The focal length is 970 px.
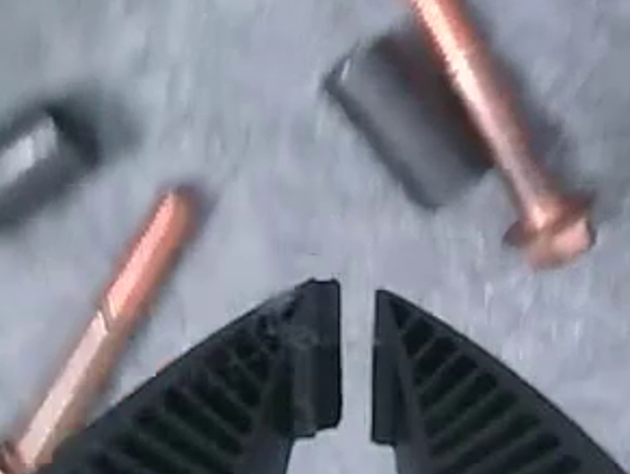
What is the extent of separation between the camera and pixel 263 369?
0.390 feet

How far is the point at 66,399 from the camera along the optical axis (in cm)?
20.8

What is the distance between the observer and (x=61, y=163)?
0.190 m

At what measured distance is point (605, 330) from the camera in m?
0.212

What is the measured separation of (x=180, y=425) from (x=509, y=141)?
10.8 centimetres

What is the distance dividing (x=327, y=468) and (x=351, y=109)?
8.3cm

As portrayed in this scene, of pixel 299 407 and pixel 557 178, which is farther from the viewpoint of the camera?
pixel 557 178

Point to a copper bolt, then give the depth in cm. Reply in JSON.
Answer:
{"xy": [475, 87], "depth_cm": 18.9}

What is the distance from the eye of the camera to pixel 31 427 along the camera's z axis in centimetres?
21.1

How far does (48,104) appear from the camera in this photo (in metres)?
0.195

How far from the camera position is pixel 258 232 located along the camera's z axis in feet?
0.684

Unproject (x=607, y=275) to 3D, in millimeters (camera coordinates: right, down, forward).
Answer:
(64, 9, 209)

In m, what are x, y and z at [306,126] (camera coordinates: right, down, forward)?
(-0.002, -0.023, 0.202)

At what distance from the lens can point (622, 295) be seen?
0.690ft

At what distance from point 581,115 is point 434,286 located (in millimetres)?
48

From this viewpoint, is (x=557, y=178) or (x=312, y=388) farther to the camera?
(x=557, y=178)

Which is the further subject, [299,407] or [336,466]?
[336,466]

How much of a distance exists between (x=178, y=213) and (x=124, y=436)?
100mm
